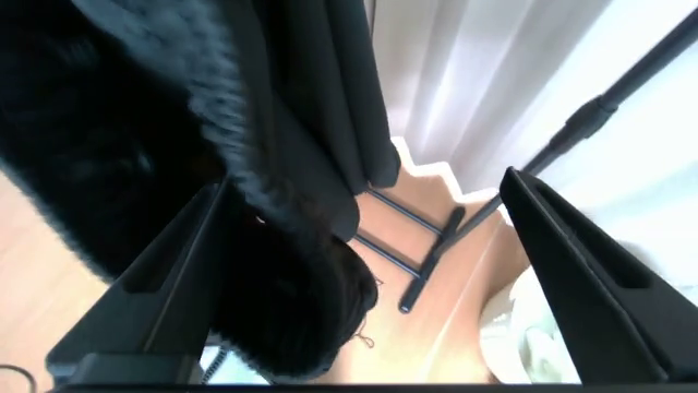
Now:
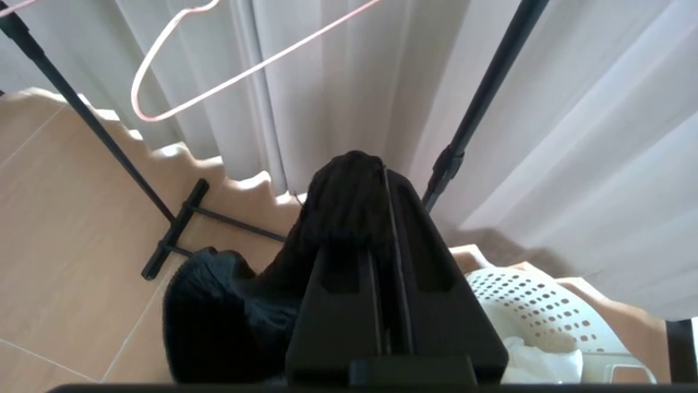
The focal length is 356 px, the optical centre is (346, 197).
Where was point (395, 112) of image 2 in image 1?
[509, 62]
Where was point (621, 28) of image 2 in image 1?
out of view
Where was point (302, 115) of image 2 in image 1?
[402, 50]
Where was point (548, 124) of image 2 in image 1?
out of view
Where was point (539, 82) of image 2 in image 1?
out of view
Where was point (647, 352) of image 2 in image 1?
out of view
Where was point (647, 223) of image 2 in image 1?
out of view
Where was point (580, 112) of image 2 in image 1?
out of view
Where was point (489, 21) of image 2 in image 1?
out of view
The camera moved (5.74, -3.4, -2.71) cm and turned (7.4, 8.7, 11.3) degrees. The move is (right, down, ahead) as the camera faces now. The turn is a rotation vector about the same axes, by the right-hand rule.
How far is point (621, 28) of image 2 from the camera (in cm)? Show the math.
Same point in image 1: out of view, so can't triangulate
Depth by eye ≈ 50.6 cm
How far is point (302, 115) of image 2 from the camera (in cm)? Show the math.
Same point in image 1: (402, 50)
Lens distortion: small
With the camera's turn undone = (402, 50) rotated by (-7.4, -8.7, -11.3) degrees = (323, 99)
Parallax in x = 323 - 302 = 21 px
Pixels from centre = 323 - 346 = -23 px
Depth = (focal length · move right - pixels from centre · move ahead) / parallax = (356 · 5.74 - (-23) · (-2.71)) / 21 = (2043.44 - 62.33) / 21 = 1981.11 / 21 = 94.3 cm
